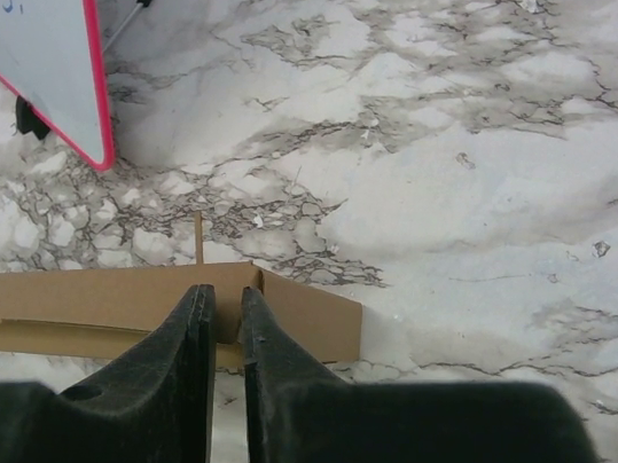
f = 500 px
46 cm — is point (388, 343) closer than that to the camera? yes
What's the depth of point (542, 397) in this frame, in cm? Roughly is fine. 4
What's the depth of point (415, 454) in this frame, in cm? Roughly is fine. 3
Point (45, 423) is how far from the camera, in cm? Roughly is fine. 3
